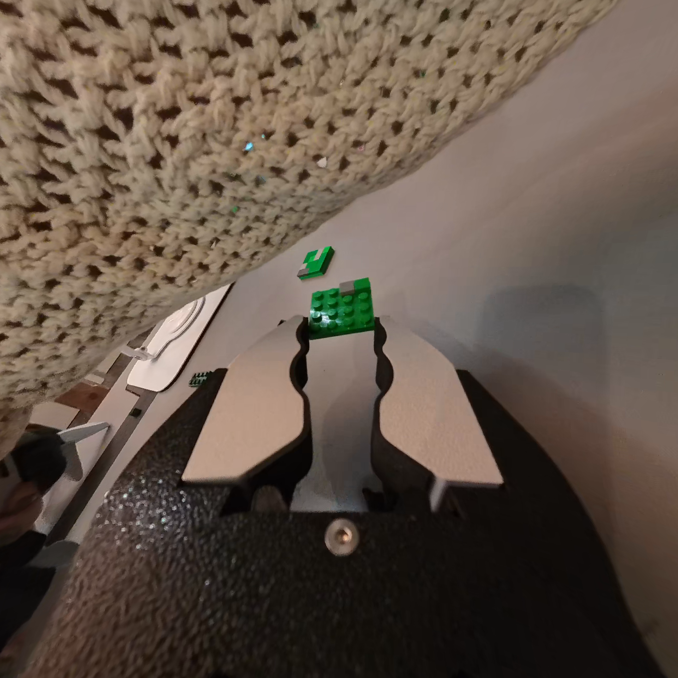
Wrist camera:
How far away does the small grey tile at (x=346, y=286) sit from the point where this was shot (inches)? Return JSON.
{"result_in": 5.8}
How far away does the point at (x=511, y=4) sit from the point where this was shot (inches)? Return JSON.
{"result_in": 2.6}
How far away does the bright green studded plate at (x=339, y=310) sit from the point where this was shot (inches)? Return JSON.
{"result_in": 5.6}
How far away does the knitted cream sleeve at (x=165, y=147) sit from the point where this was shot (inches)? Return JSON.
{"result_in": 2.6}
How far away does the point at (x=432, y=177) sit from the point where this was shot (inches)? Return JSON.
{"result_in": 10.0}
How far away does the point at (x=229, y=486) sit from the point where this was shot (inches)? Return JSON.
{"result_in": 2.4}
